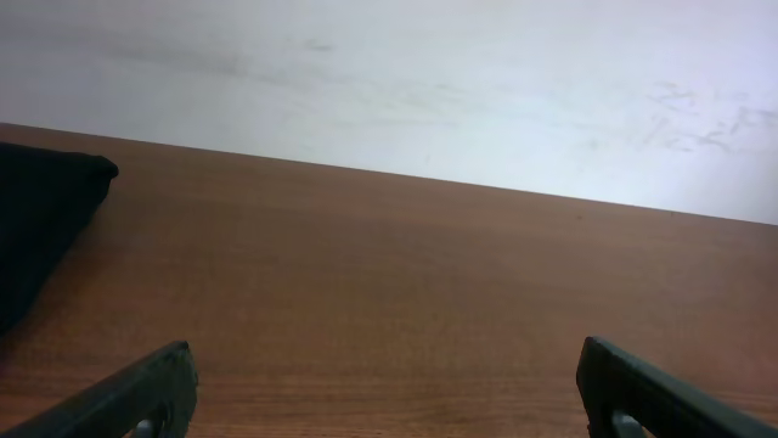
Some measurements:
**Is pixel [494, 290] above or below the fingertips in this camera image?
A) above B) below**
A) above

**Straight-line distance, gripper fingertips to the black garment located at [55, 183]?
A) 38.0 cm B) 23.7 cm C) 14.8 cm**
A) 38.0 cm

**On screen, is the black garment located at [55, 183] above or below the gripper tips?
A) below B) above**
B) above

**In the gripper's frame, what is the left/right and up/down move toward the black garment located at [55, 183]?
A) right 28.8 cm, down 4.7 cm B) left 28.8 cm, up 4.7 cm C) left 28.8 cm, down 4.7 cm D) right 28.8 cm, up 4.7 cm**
C) left 28.8 cm, down 4.7 cm

